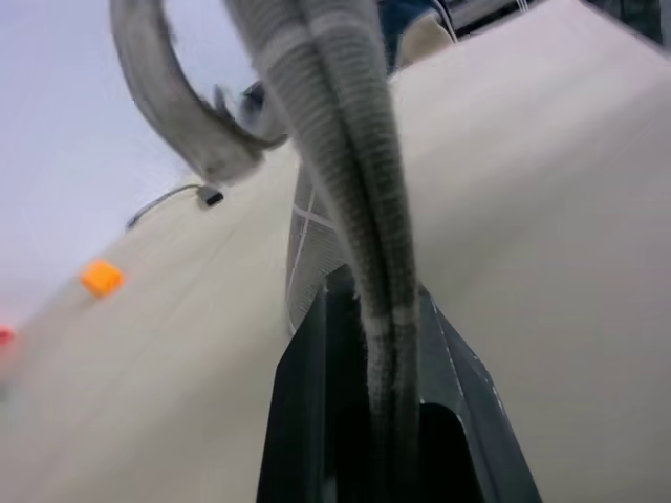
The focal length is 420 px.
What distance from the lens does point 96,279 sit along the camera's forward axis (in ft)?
1.604

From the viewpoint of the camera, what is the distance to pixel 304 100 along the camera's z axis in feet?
0.204

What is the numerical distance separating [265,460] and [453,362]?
0.106ft

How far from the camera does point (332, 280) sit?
0.264 ft

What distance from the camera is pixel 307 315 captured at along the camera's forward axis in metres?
0.074

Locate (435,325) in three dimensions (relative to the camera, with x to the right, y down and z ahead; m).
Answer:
(0.018, 0.013, 0.072)

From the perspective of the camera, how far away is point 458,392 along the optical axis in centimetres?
6.2

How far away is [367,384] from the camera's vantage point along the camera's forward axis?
0.061 m

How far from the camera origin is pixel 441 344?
0.069m

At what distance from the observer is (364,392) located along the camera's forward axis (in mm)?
60

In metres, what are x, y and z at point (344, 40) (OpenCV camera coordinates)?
(0.001, -0.032, 0.062)
